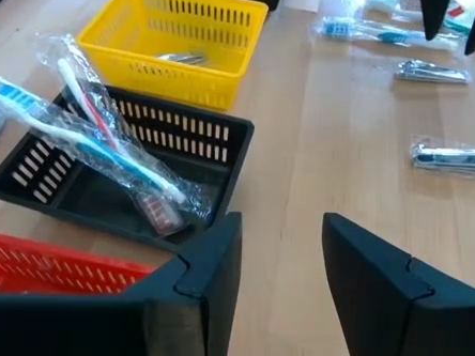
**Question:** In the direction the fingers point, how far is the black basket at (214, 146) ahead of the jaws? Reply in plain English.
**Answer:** The approach depth from the fingertips to the black basket at (214, 146) is about 17.9 cm.

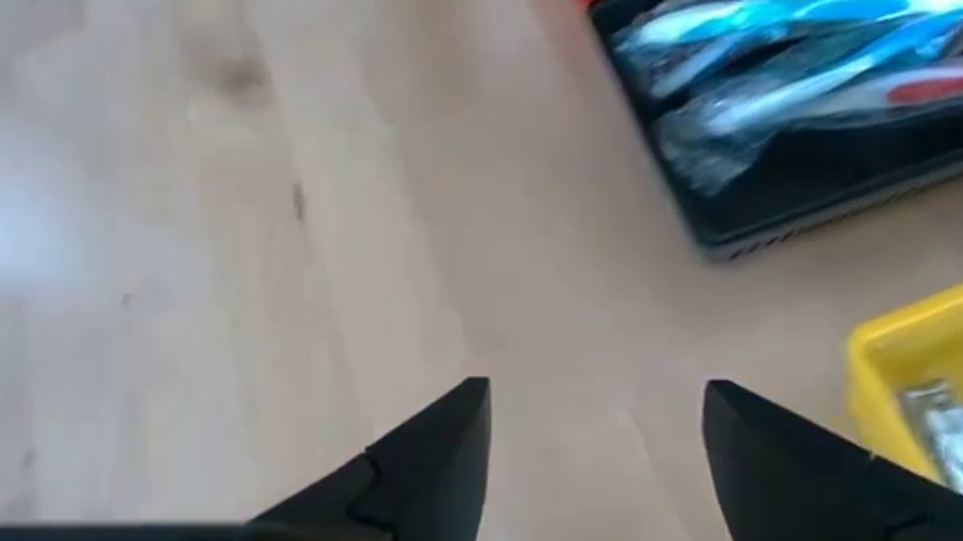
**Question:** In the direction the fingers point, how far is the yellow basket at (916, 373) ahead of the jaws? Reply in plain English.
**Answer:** The approach depth from the fingertips to the yellow basket at (916, 373) is about 9.0 cm.

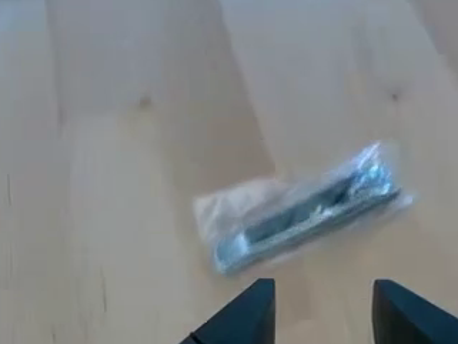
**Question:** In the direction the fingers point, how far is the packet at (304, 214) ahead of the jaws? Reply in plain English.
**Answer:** The approach depth from the fingertips to the packet at (304, 214) is about 7.9 cm.

